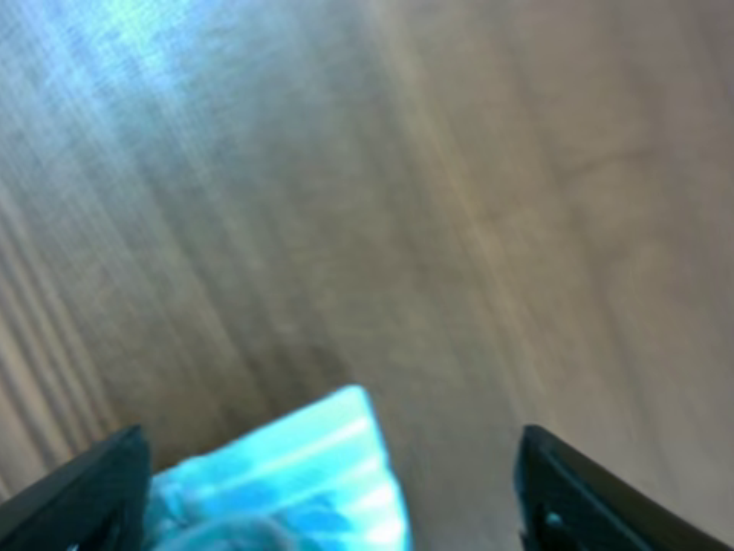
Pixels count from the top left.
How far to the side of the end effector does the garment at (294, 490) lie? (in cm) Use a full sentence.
Compared with the fingertips, the garment at (294, 490) sits off to the side by 1 cm left.
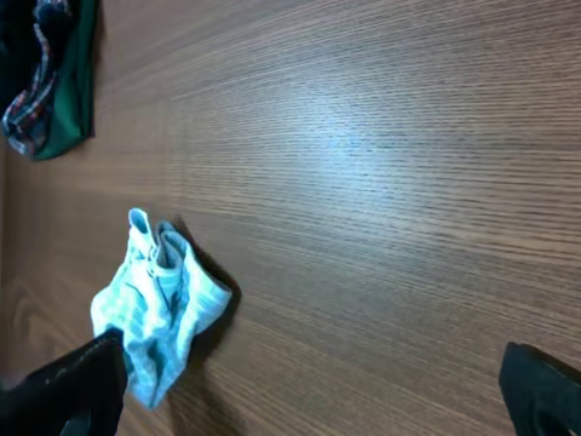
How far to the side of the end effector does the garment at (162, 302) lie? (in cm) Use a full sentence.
Compared with the fingertips, the garment at (162, 302) sits off to the side by 13 cm left.
